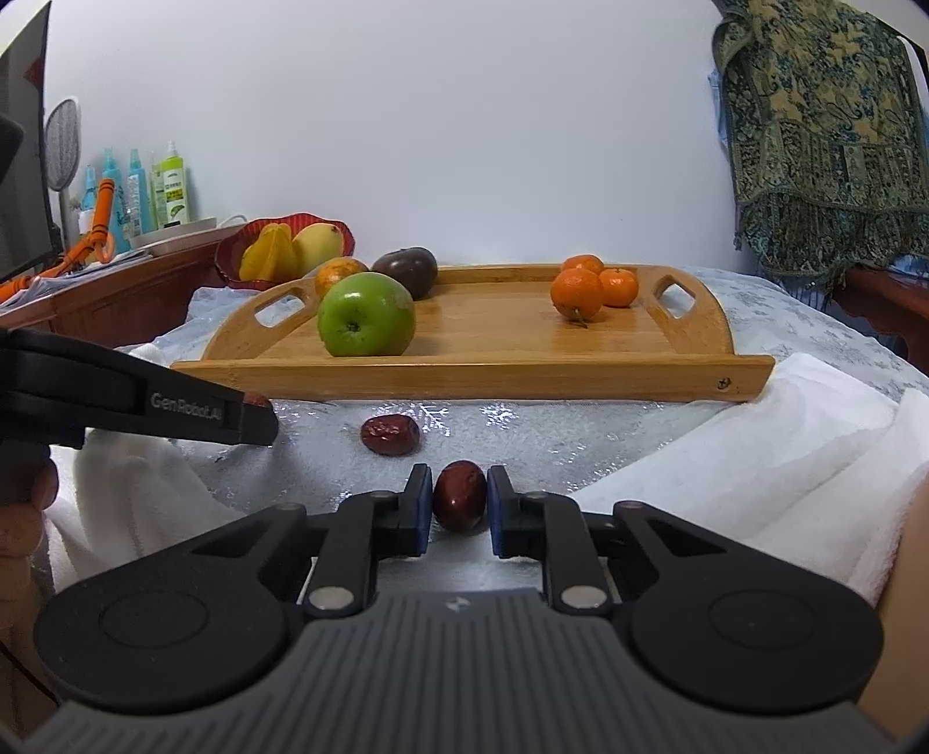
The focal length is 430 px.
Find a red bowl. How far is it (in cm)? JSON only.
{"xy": [230, 250], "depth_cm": 59.1}
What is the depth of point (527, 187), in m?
0.737
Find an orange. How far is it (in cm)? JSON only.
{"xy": [620, 283], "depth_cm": 33.4}
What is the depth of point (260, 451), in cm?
21.1
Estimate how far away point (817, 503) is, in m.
0.122
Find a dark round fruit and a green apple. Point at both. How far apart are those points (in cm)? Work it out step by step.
Dark round fruit: pixel (414, 268), depth: about 39.5 cm
Green apple: pixel (366, 315), depth: about 23.7 cm
Difference across the image: about 6.5 cm
Depth difference = 39.5 - 23.7 = 15.8 cm
Total distance = sqrt(difference across the image^2 + depth difference^2) = sqrt(6.5^2 + 15.8^2) = 17.1 cm
